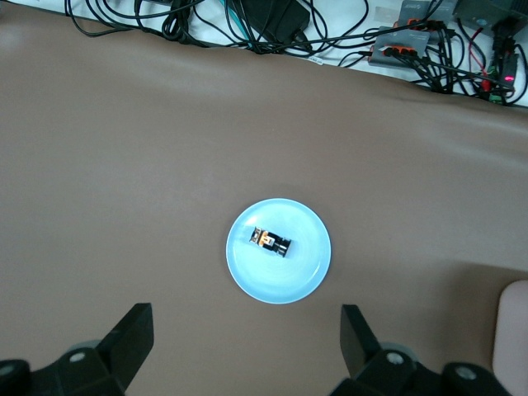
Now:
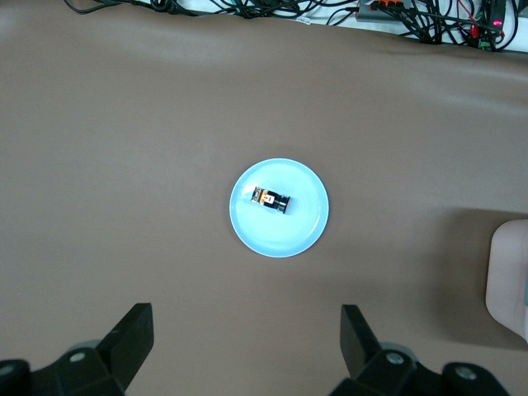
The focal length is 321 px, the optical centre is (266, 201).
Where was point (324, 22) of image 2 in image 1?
[336, 63]
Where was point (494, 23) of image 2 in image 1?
[506, 78]
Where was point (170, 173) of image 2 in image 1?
[166, 205]
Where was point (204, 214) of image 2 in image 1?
[199, 251]
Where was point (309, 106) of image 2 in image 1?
[316, 147]
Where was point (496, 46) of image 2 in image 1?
[507, 100]
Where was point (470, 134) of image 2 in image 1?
[479, 187]
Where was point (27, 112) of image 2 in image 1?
[23, 131]
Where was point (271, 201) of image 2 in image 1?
[270, 244]
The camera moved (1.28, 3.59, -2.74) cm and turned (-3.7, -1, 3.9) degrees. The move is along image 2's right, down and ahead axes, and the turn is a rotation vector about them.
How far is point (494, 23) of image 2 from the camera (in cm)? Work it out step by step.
Same point in image 1: (506, 78)
Lens distortion: small
Without the rotation = (506, 78) rotated by (3.7, 1, -3.9) degrees = (512, 35)
Disparity in x = 512 - 494 = 18 px
Pixels from centre = 512 - 266 = 246 px
Depth = (focal length * move right - pixels from centre * move ahead) / disparity = (321 * 1.28 - 246 * (-2.74)) / 18 = (410.88 - (-674.04)) / 18 = 1084.92 / 18 = 60.3 cm
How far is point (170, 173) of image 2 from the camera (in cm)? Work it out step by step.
Same point in image 1: (166, 205)
Lens distortion: small
Without the rotation = (166, 205) rotated by (3.7, 1, -3.9) degrees = (172, 191)
Disparity in y = 191 - 173 = 18 px
Pixels from centre = 191 - 201 = -10 px
Depth = (focal length * move down - pixels from centre * move ahead) / disparity = (321 * 3.59 - (-10) * (-2.74)) / 18 = (1152.39 - 27.4) / 18 = 1124.99 / 18 = 62.5 cm
